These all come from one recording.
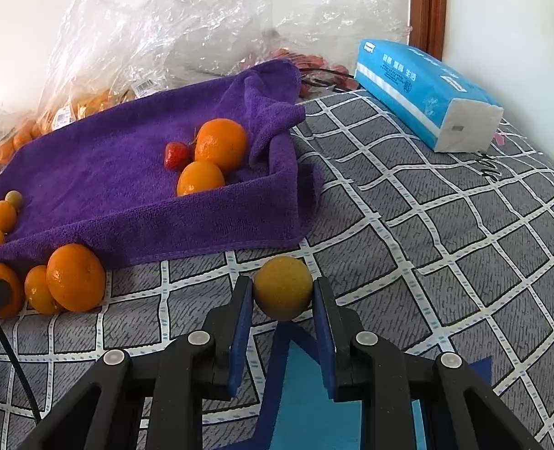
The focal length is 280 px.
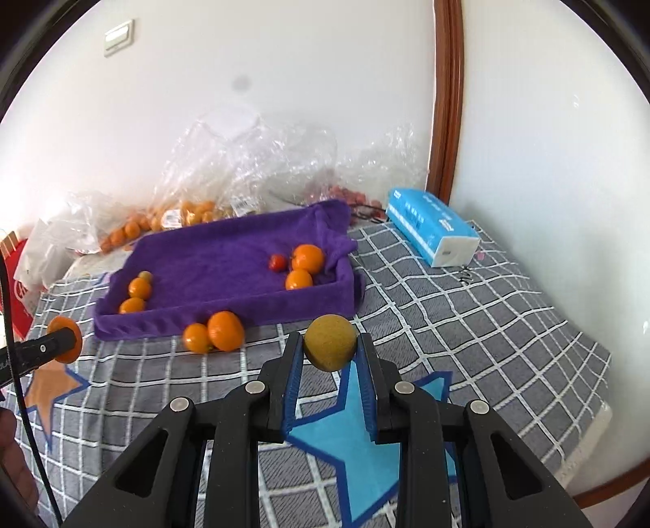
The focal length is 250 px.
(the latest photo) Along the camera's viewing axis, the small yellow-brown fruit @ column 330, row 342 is 0.105m out.
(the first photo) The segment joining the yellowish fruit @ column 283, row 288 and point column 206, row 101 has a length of 0.252m.
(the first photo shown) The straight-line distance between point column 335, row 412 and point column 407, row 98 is 0.245m.
